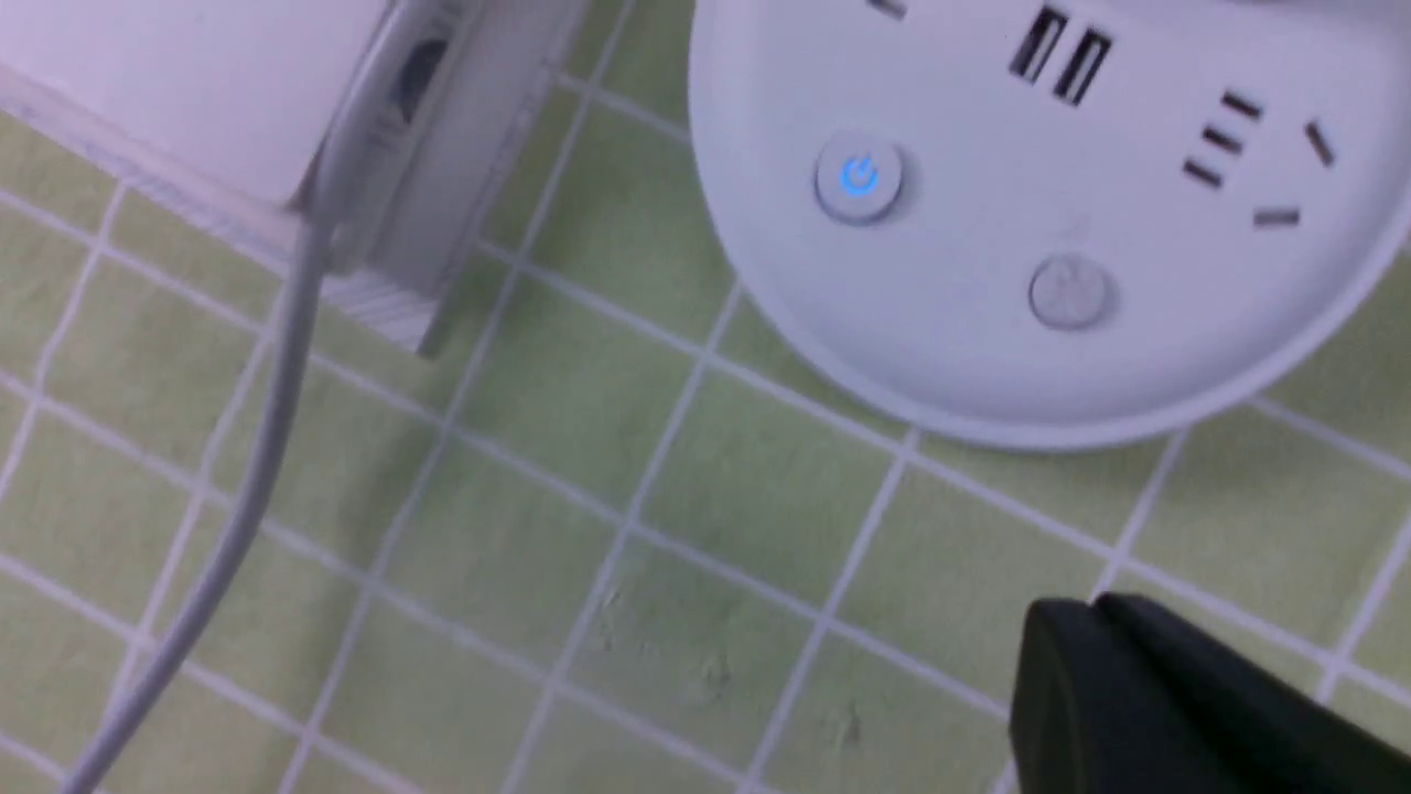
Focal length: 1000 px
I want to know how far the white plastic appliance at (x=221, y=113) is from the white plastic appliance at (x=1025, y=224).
151 mm
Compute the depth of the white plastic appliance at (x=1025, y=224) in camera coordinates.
180 mm
